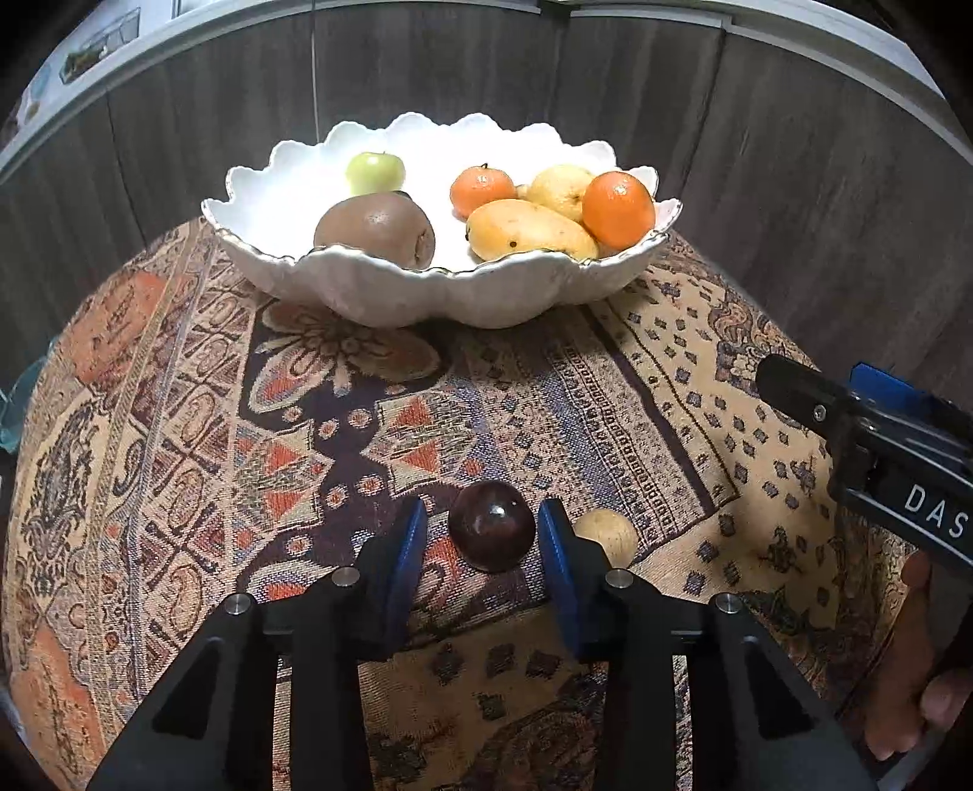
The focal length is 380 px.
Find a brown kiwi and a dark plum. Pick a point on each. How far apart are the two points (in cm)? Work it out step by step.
Brown kiwi: pixel (376, 229), depth ≈ 14.8 cm
Dark plum: pixel (491, 527), depth ≈ 10.6 cm
Difference across the image ≈ 12.6 cm
Depth difference = 14.8 - 10.6 = 4.2 cm
Straight-line distance = √(difference across the image² + depth difference²) = √(12.6² + 4.2²) = 13.3 cm
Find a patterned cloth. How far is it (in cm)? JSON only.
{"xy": [183, 462], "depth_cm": 12.2}
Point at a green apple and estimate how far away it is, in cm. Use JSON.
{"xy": [376, 173], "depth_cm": 22.2}
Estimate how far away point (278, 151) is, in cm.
20.1
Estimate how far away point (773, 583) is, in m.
0.110
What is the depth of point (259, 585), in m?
0.101
